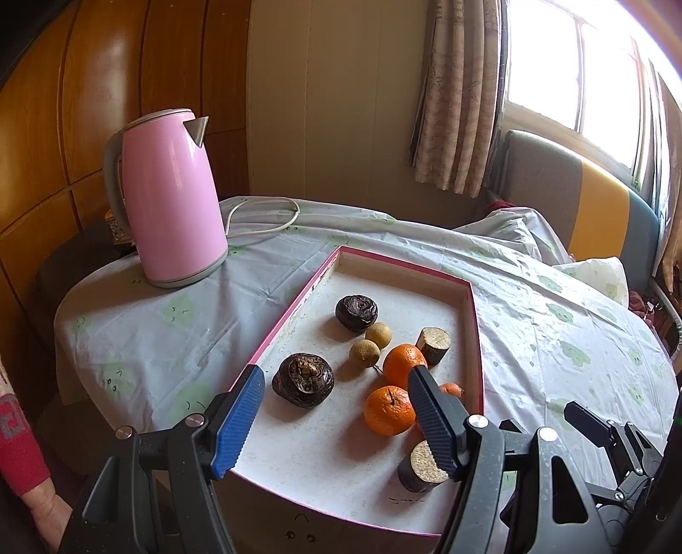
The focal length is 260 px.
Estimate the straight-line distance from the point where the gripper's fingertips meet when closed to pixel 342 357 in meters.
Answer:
0.114

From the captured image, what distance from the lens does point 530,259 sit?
1.475ft

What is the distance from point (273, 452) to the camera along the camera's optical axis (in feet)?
0.540

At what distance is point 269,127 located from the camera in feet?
4.361

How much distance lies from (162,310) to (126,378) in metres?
0.107

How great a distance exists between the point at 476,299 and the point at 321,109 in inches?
53.20

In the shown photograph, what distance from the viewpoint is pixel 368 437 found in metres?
0.181

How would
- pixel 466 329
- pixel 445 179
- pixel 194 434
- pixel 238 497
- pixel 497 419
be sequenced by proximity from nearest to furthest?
pixel 194 434, pixel 238 497, pixel 497 419, pixel 466 329, pixel 445 179

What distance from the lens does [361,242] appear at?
0.426m

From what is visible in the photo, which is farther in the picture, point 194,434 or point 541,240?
point 541,240

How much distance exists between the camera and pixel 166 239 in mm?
283

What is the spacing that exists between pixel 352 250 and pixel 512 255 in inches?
14.12

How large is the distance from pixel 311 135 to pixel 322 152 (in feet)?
0.404

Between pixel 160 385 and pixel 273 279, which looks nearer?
pixel 160 385

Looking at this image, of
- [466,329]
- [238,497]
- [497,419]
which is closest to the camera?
[238,497]

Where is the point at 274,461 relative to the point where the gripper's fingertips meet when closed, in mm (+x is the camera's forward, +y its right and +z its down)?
(29, -44, 84)

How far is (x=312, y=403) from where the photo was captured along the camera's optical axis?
0.188 m

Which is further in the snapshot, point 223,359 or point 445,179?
point 445,179

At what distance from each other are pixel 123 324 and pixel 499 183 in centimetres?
133.5

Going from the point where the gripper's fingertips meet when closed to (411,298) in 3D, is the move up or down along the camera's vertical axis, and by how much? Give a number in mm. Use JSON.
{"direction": "up", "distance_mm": 34}

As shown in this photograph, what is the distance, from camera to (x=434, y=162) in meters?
0.976

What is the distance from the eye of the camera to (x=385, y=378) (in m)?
0.210

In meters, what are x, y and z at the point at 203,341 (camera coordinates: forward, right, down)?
(0.247, -0.138, 0.046)

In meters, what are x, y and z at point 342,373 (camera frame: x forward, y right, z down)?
(0.227, 0.006, 0.068)

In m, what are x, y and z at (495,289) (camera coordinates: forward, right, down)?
(0.359, 0.252, -0.013)

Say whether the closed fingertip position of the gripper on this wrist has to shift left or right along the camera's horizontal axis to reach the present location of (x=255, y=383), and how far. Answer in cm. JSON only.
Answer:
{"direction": "left", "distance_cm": 3.5}
